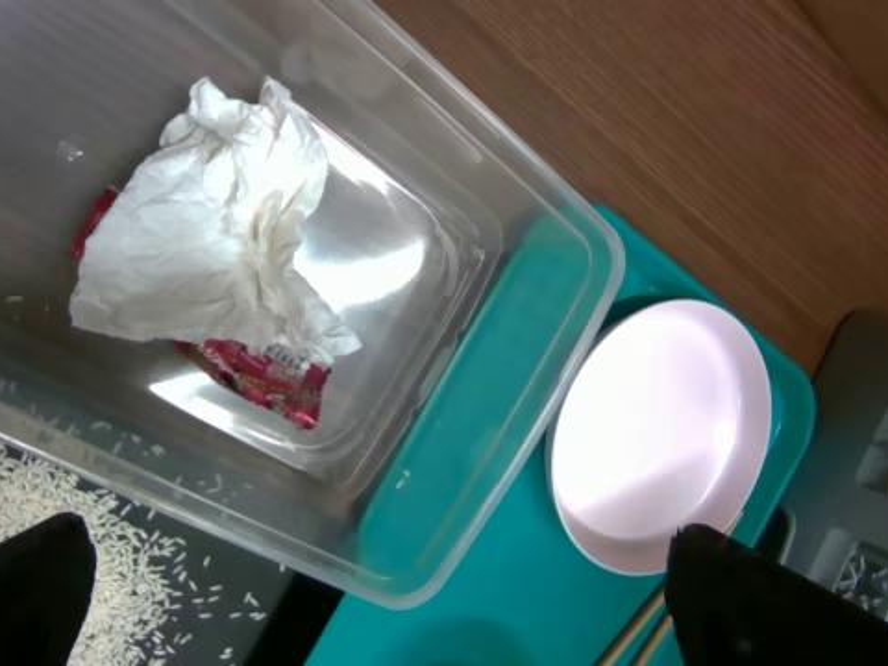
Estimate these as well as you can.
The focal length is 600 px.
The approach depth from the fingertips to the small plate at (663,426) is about 27.0 cm.
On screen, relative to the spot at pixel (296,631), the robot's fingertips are higher.
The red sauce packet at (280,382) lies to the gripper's left.
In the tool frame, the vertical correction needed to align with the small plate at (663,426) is 16.4 cm down.
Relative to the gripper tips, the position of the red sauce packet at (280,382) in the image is higher.
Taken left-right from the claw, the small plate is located 19.1 cm to the right.
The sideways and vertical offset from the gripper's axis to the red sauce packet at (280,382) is 4.8 cm to the left and 7.2 cm down.
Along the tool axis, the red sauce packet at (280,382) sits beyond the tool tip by 17.4 cm.
